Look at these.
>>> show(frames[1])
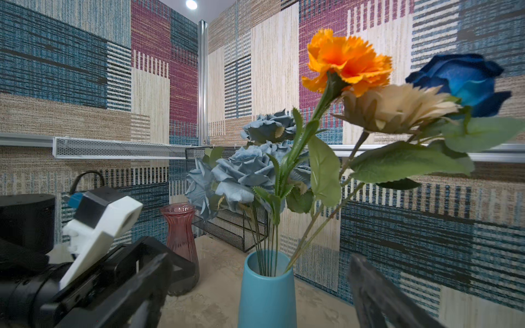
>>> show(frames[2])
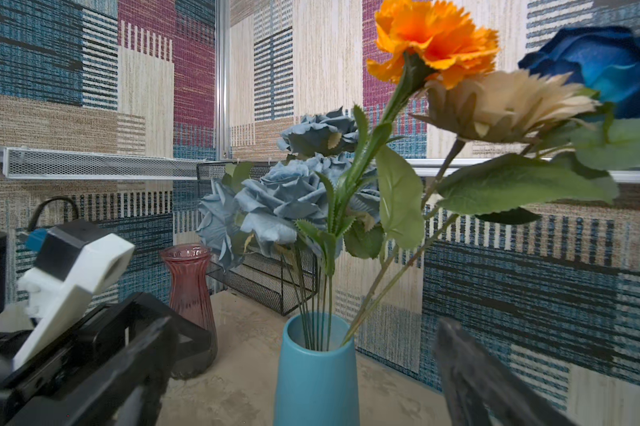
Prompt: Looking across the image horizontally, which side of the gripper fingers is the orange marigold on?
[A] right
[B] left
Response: [A] right

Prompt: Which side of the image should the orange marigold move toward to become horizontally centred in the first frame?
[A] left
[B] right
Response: [A] left

